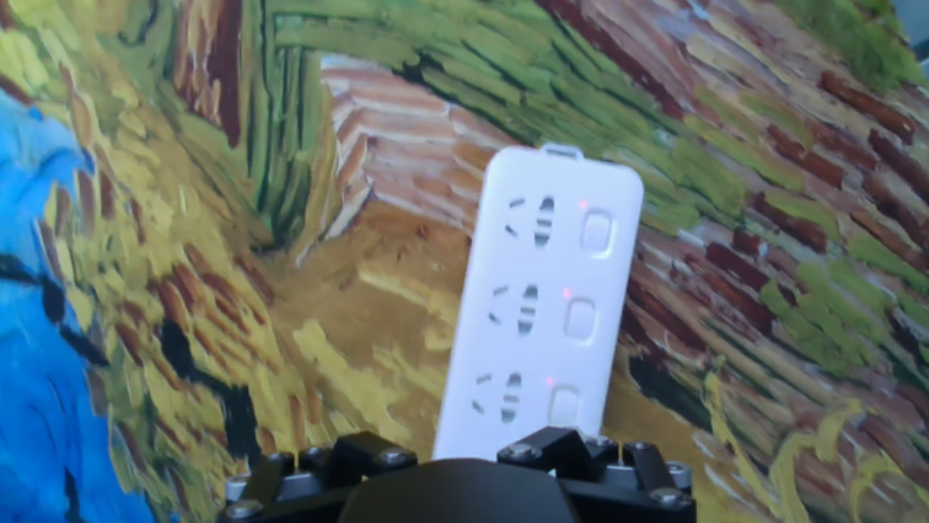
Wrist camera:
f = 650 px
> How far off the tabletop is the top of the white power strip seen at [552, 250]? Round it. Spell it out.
three centimetres
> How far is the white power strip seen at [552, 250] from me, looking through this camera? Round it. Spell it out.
thirty centimetres
